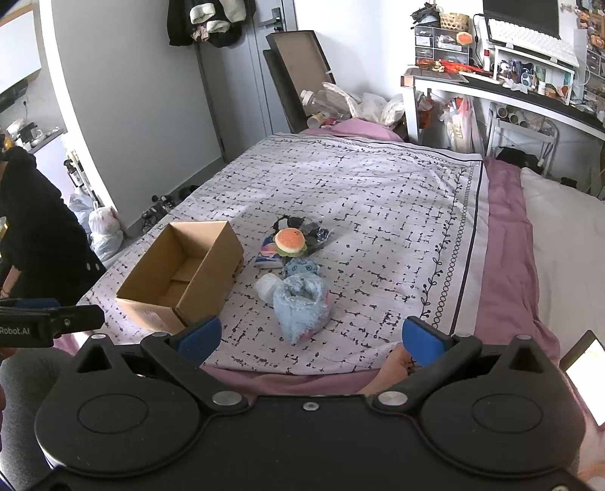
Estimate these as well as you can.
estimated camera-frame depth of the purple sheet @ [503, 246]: 0.442 meters
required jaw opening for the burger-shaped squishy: 0.051 meters
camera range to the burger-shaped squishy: 0.477 meters
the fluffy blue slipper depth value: 0.353 meters
